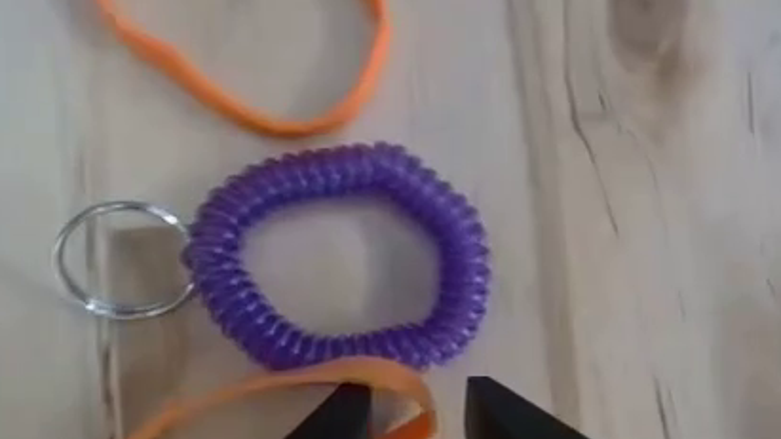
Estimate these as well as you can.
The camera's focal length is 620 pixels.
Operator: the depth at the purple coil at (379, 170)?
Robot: Depth: 11.6 cm.
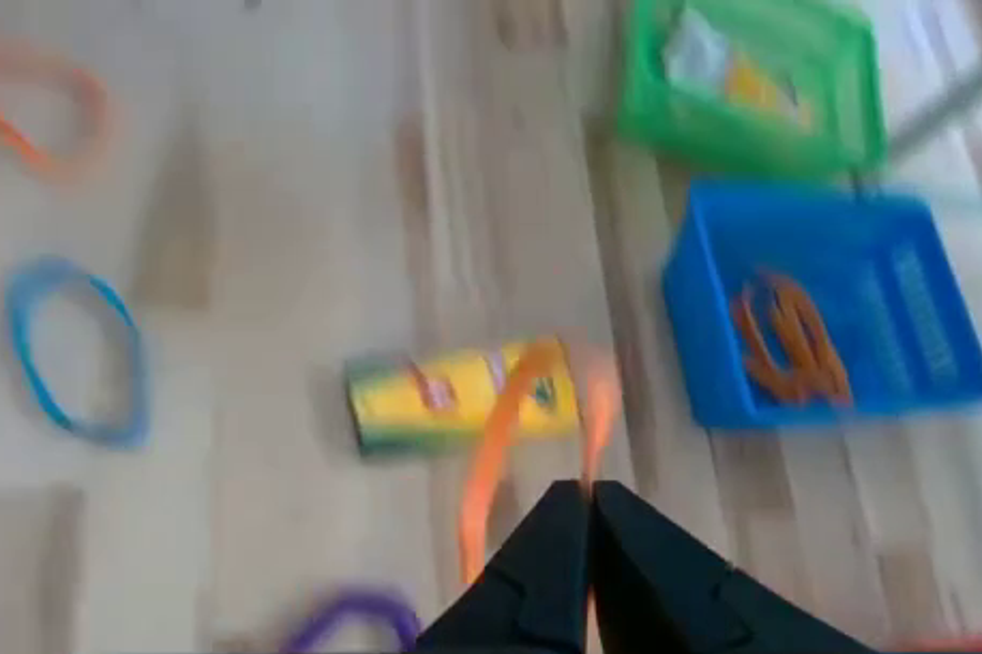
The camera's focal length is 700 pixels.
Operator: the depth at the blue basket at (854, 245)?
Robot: Depth: 38.6 cm.
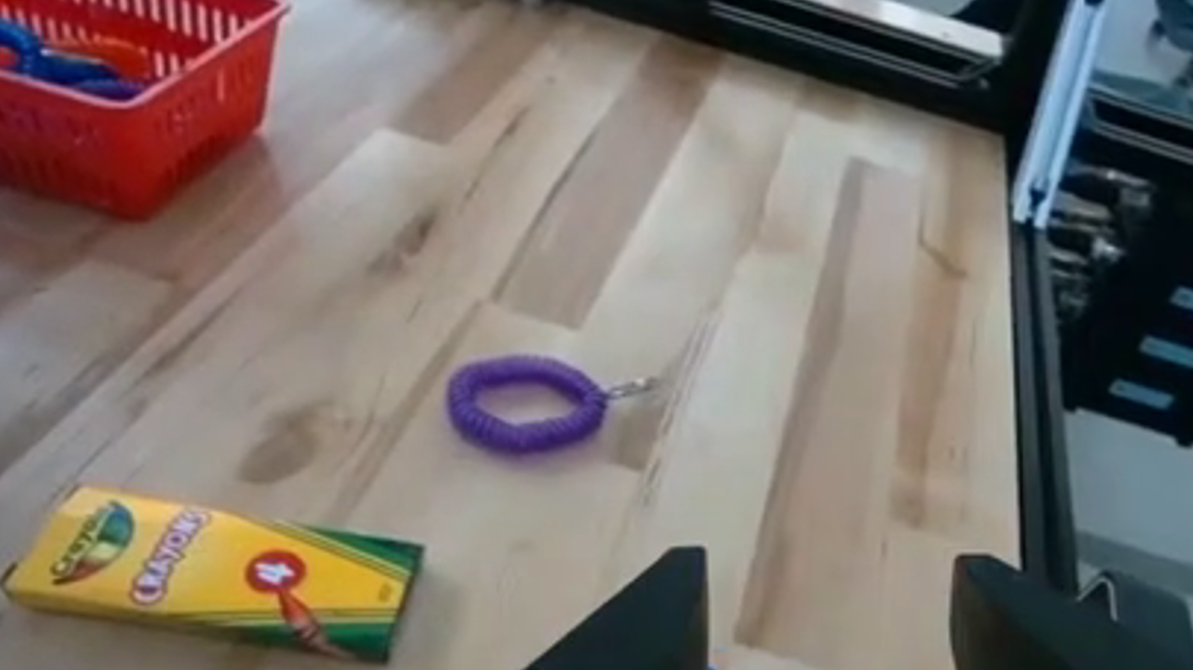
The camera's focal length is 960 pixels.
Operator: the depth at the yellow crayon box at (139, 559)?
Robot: Depth: 25.4 cm.
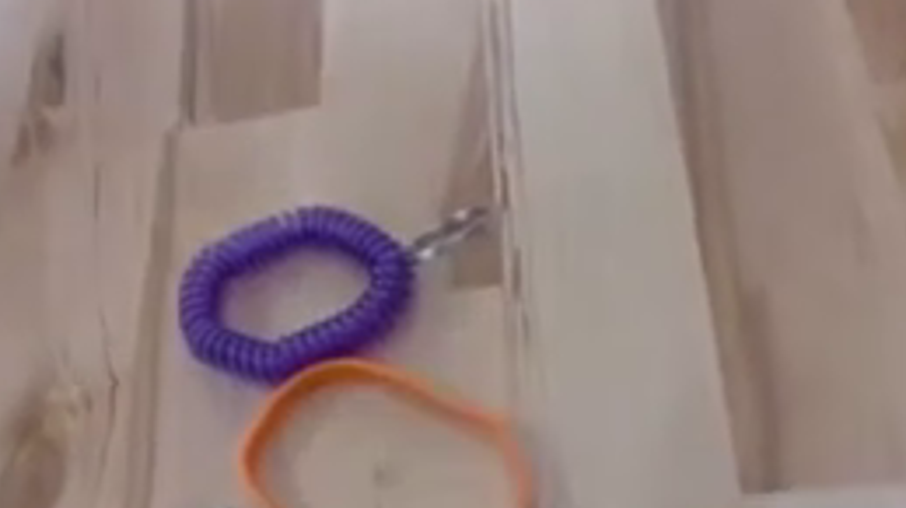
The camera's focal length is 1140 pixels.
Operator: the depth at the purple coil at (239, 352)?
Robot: Depth: 26.0 cm.
